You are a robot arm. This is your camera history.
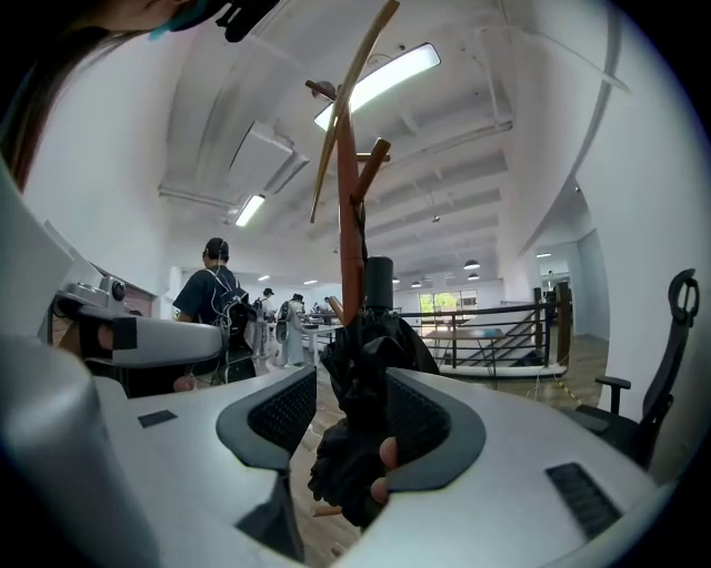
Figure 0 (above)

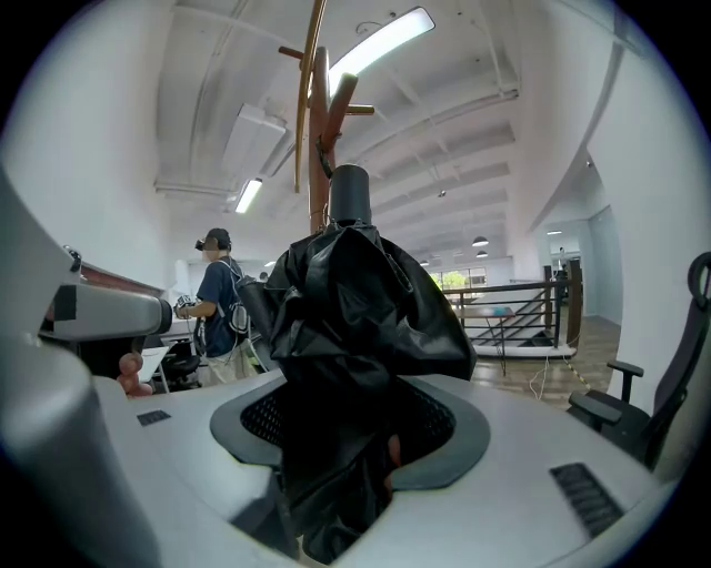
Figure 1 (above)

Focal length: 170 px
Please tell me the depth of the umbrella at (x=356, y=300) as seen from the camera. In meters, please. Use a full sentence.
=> The estimated depth of the umbrella at (x=356, y=300) from the camera is 0.09 m.
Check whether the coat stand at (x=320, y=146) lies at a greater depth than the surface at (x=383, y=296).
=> yes
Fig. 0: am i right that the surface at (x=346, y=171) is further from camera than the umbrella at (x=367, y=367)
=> yes
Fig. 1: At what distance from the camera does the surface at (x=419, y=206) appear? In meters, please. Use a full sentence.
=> The surface at (x=419, y=206) appears at a camera distance of 3.88 m.
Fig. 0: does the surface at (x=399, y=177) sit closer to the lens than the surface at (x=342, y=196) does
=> no
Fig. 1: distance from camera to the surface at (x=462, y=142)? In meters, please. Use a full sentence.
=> The distance from the camera to the surface at (x=462, y=142) is 2.01 m.
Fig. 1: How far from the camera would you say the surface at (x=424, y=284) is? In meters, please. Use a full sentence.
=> The camera sees the surface at (x=424, y=284) at a depth of 0.10 m.
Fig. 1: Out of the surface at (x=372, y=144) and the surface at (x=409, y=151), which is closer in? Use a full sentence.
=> Comparing how far the surface at (x=372, y=144) and the surface at (x=409, y=151) are from the camera, the nearer is the surface at (x=372, y=144).
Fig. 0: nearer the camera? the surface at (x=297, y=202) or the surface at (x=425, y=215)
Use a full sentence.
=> Of the surface at (x=297, y=202) and the surface at (x=425, y=215), the shallower in depth is the surface at (x=297, y=202).
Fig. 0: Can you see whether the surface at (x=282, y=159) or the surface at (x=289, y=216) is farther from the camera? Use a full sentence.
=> As for the surface at (x=282, y=159) and the surface at (x=289, y=216), the farther away is the surface at (x=289, y=216).
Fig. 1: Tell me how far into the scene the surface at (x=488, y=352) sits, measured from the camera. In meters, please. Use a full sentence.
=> The distance from the camera to the surface at (x=488, y=352) comes out to 2.06 m.
